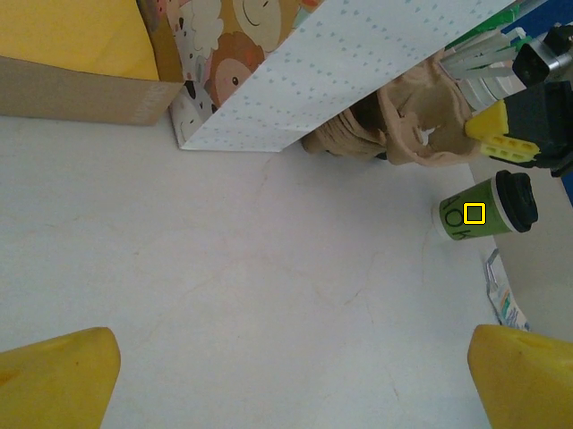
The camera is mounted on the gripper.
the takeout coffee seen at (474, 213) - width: 0.08 m
